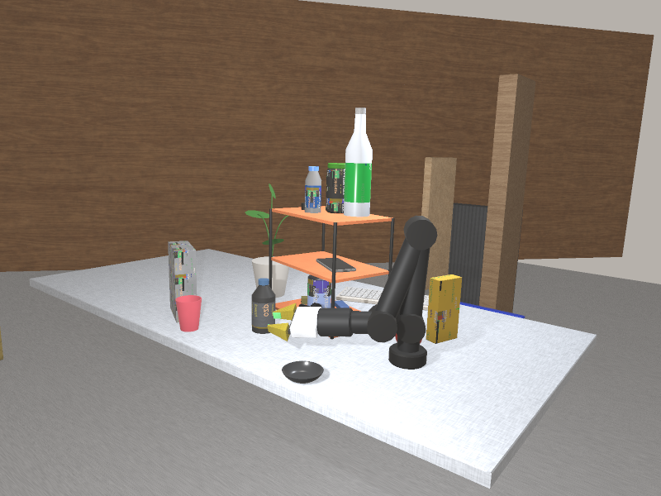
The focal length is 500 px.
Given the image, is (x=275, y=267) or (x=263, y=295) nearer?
(x=263, y=295)

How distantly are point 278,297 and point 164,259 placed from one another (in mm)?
770

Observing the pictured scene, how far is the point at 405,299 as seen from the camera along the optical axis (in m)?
1.163

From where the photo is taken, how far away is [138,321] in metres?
1.433

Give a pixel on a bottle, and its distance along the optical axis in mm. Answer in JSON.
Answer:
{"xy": [358, 169], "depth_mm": 1388}

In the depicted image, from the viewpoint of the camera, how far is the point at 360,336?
4.506 feet

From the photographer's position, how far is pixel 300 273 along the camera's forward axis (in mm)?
2056

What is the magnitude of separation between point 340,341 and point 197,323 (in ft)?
1.317

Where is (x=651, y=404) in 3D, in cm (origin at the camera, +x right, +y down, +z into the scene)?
(153.4, 74.8, 238.0)

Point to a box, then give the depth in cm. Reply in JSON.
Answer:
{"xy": [444, 308], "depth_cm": 132.5}

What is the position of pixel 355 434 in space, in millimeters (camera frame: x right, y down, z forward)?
(104, 770, 2057)

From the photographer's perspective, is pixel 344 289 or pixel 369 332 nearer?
pixel 369 332

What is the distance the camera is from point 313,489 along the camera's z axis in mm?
1714

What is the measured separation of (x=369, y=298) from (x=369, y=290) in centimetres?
9.4

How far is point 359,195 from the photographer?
4.601ft

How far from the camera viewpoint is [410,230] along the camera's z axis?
1112 millimetres

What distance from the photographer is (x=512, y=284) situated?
2.662 m

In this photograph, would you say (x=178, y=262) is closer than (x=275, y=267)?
Yes

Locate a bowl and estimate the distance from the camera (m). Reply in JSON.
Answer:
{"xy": [302, 371], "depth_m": 1.131}

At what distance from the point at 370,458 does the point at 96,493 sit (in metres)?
0.965
